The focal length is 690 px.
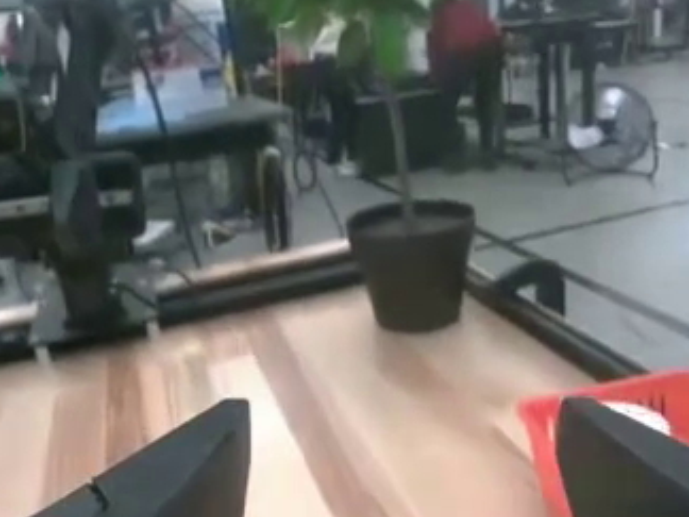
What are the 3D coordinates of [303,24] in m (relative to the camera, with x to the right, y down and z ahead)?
(-0.032, -0.180, 0.549)

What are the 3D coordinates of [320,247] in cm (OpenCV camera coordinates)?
(-3.0, -1.2, 85.7)

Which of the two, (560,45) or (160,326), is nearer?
(160,326)

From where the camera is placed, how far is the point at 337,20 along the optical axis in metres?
0.541

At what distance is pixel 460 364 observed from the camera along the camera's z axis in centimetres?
56.0

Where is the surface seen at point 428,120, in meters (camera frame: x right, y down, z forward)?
(0.531, -0.869, 4.468)

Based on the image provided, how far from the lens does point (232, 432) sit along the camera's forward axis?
0.091 meters

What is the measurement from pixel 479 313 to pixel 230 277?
0.280m

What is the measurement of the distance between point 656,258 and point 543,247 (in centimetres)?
49.5

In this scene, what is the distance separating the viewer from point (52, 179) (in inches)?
18.71

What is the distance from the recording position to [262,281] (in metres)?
0.762

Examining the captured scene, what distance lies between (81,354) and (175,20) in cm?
95.7

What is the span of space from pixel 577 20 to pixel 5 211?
4407 millimetres

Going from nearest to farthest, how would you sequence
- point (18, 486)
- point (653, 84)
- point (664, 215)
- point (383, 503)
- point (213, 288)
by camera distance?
point (383, 503), point (18, 486), point (213, 288), point (664, 215), point (653, 84)

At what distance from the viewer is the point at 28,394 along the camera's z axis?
1.967 feet

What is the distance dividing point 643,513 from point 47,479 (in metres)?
0.474

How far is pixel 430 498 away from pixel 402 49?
33.0 cm

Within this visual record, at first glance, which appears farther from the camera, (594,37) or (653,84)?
(653,84)

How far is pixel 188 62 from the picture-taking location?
143.8cm

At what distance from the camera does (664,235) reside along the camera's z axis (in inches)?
128.85

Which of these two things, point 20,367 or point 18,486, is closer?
point 18,486

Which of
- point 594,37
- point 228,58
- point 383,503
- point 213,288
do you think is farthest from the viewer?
point 594,37

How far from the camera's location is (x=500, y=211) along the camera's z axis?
3831 mm
